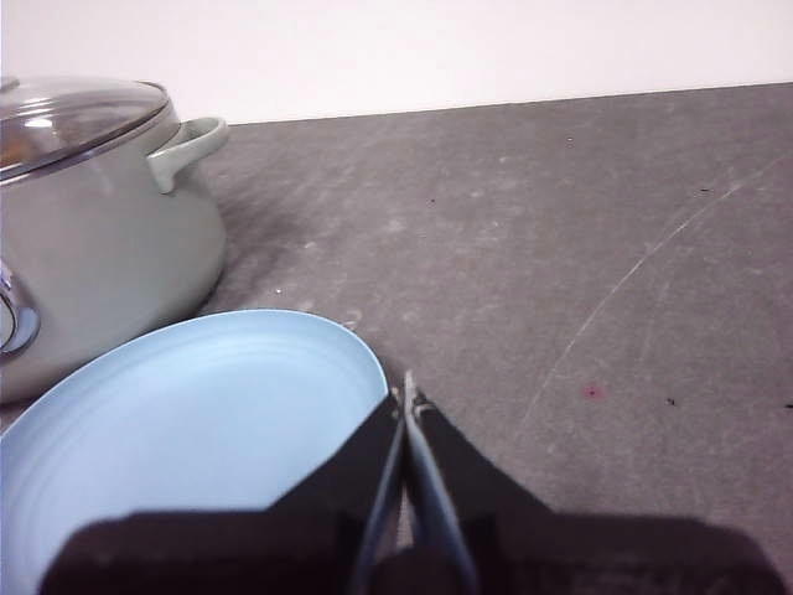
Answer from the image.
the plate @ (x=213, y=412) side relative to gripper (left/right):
left
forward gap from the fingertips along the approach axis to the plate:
148mm
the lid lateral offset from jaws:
272mm to the left
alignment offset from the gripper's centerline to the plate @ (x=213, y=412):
105mm to the left / 98mm down
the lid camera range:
438mm
